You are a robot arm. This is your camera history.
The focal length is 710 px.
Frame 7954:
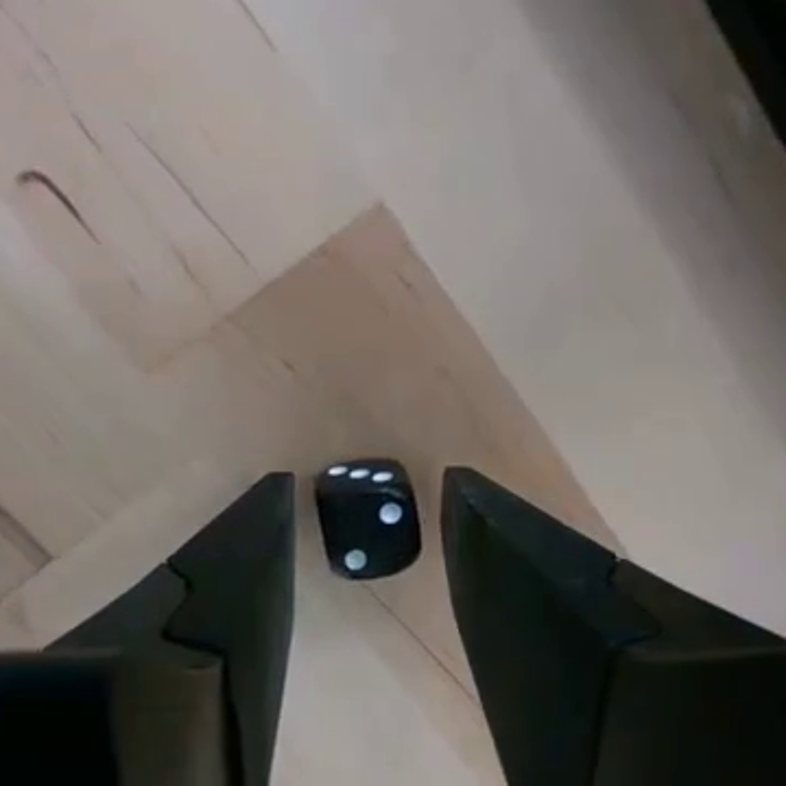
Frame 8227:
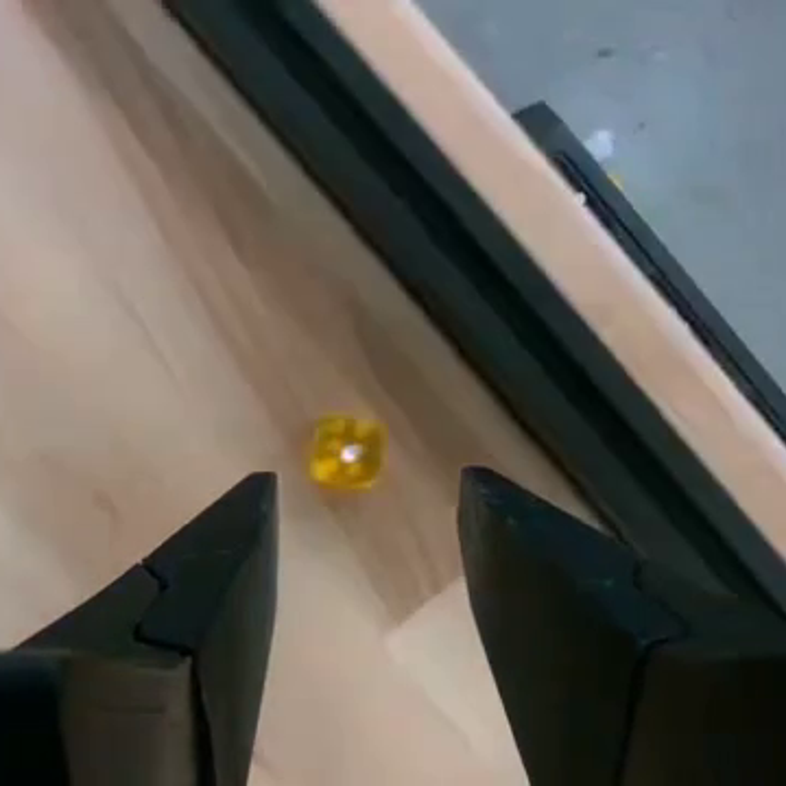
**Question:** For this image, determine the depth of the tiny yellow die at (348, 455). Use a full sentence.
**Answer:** The depth of the tiny yellow die at (348, 455) is 147 mm.

